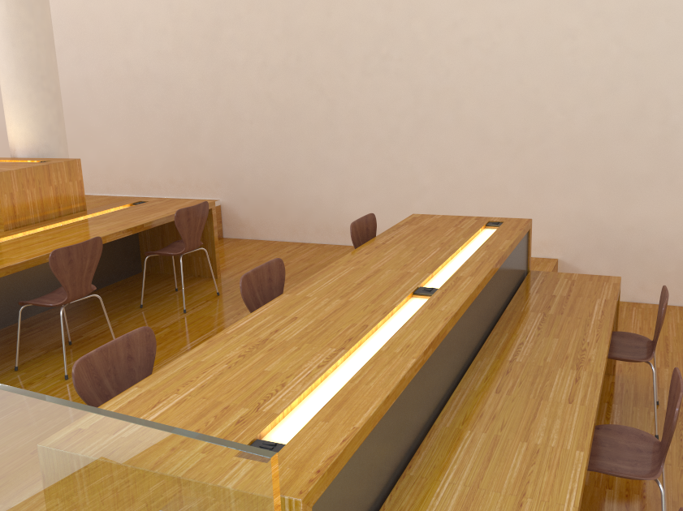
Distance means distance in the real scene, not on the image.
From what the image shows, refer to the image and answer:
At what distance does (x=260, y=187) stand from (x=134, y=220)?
2.04 metres

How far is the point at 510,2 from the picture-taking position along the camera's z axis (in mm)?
5485

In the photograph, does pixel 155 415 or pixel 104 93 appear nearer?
pixel 155 415

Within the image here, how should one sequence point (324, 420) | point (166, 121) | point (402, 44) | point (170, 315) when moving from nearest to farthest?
point (324, 420) → point (170, 315) → point (402, 44) → point (166, 121)

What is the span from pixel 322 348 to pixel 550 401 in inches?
35.7

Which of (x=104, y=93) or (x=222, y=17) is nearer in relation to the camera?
(x=222, y=17)

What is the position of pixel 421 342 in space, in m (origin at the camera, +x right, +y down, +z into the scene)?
(0.27, 0.30, 2.47)

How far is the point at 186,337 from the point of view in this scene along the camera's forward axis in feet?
14.3

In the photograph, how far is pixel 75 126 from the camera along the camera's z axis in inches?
292

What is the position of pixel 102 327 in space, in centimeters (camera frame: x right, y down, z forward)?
(-152, 46, 457)

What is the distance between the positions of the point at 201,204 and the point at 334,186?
5.93 ft

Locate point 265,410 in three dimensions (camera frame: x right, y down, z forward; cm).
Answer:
(-21, 43, 201)

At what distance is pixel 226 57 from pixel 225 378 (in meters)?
4.89

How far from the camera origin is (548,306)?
376cm

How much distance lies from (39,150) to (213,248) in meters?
1.52

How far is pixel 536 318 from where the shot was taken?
359 cm

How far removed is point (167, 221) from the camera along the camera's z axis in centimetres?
496

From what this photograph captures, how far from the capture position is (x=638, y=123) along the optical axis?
5.34 m

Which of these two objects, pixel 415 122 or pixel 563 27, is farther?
pixel 415 122

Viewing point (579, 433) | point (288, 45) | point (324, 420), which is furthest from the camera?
point (288, 45)

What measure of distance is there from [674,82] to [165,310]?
394cm

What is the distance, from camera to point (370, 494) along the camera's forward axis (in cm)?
203

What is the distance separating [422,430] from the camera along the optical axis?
2485mm
